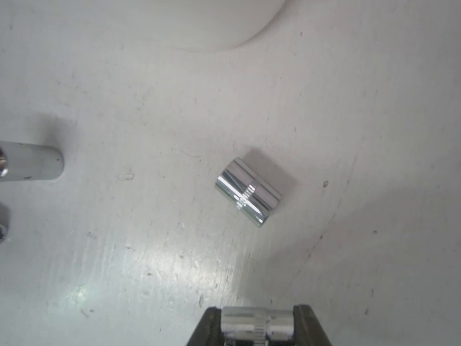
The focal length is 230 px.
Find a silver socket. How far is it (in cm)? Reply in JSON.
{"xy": [7, 161], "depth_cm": 10.1}
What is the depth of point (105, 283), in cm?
11.8
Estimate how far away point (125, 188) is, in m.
0.113
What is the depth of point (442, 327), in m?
0.098
